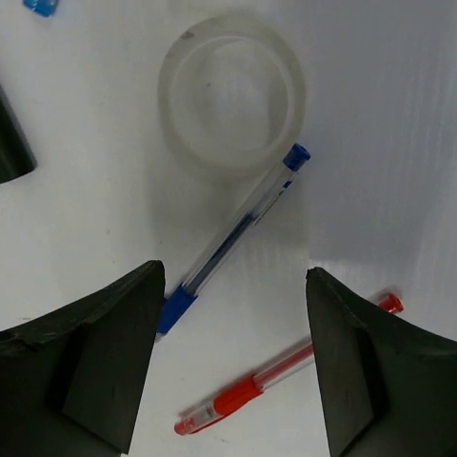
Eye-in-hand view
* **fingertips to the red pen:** 8.0 centimetres.
